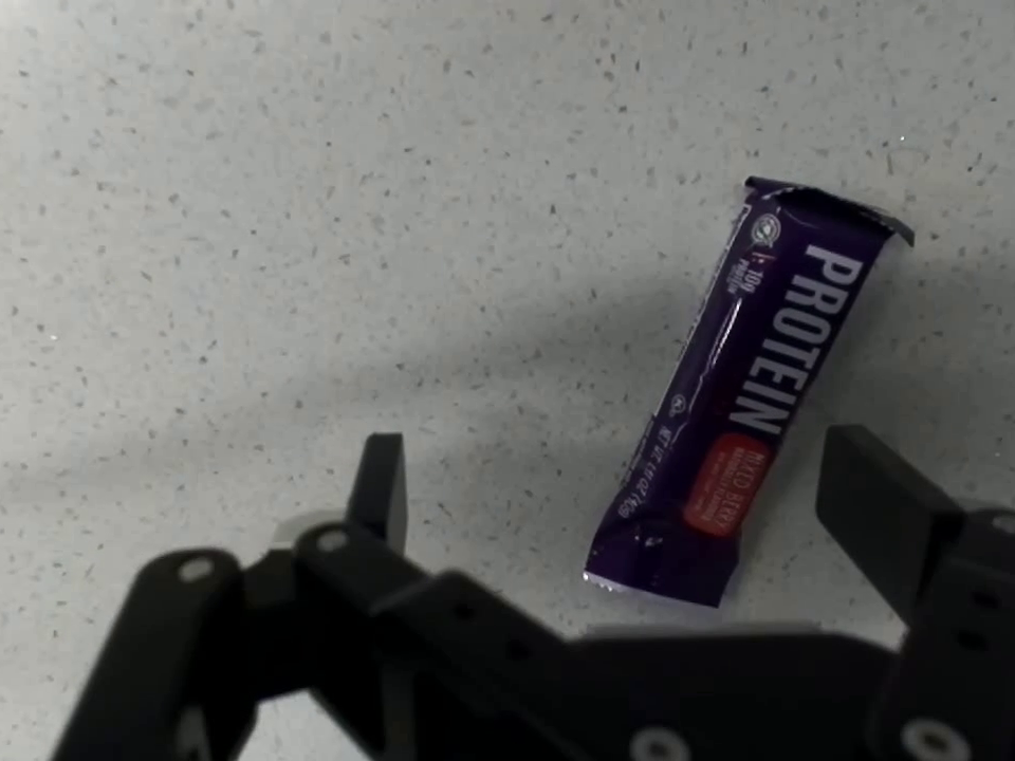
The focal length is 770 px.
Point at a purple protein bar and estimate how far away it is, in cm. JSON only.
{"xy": [805, 244], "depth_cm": 21.7}
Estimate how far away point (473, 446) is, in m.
0.26
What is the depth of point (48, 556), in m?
0.27
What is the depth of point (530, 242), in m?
0.24
